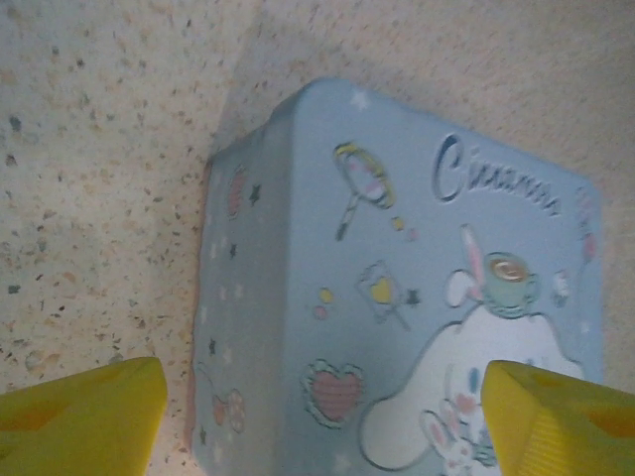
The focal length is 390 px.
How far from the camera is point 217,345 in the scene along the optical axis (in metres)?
0.12

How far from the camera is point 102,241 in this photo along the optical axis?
133 mm

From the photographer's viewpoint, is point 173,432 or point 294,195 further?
point 173,432

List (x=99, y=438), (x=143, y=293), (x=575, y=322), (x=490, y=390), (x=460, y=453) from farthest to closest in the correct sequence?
(x=575, y=322) → (x=143, y=293) → (x=460, y=453) → (x=490, y=390) → (x=99, y=438)

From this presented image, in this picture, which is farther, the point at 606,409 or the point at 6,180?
the point at 6,180

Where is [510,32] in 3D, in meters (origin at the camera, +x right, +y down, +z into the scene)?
(0.149, -0.159, 0.295)

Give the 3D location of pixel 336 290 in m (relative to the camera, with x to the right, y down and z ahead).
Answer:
(0.005, 0.013, 0.094)

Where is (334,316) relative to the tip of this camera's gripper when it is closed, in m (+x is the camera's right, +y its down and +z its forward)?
(0.003, -0.015, 0.001)

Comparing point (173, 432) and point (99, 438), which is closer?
point (99, 438)

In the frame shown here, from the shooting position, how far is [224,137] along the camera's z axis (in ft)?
0.53

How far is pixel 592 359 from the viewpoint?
173 mm

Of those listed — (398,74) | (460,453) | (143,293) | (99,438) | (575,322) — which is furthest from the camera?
(398,74)

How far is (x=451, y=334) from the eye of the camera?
0.387 ft

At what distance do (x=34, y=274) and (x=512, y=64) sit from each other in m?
0.33

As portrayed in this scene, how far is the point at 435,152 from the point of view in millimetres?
117

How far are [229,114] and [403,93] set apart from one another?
0.362 feet

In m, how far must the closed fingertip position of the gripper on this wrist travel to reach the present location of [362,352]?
0.01

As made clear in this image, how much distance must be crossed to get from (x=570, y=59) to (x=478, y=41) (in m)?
0.15

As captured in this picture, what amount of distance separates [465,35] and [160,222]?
0.24 metres

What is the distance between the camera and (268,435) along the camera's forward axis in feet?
0.29

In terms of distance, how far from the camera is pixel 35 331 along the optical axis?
121 millimetres

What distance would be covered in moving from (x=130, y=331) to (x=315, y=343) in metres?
0.08

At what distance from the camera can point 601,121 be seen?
387 millimetres

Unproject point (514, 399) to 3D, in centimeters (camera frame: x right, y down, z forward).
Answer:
(4.1, 3.3, 7.9)

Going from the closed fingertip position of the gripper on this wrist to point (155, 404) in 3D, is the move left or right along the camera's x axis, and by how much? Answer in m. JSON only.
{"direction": "left", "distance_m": 0.039}

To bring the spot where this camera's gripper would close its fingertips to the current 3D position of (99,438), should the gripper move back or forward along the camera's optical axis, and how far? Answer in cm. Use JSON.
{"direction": "back", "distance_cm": 2.5}

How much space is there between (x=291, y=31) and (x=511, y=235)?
13.4 cm
